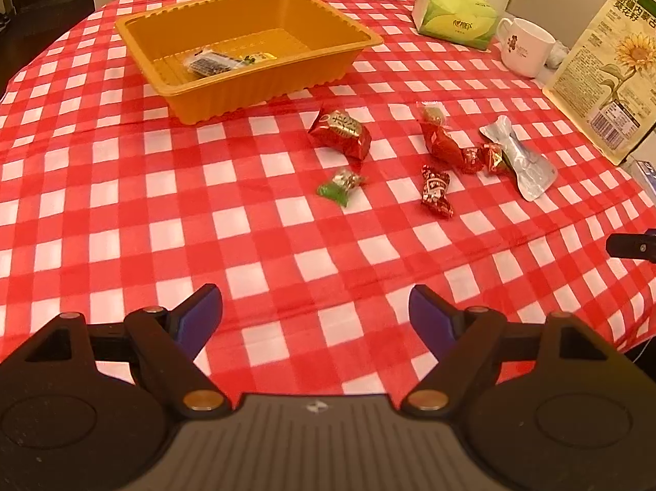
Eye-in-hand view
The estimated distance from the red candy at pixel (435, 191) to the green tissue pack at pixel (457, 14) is 39 centimetres.
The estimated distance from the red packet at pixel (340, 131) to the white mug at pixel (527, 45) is 41 centimetres.
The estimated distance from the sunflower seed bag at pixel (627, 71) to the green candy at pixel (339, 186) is 50 centimetres.
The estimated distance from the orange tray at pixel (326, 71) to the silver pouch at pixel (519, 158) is 25 centimetres.
